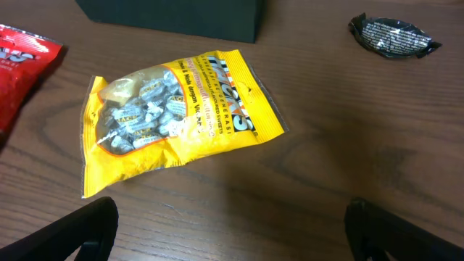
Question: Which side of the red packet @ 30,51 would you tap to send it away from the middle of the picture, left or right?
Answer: right

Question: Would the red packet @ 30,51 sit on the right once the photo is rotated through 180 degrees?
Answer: yes

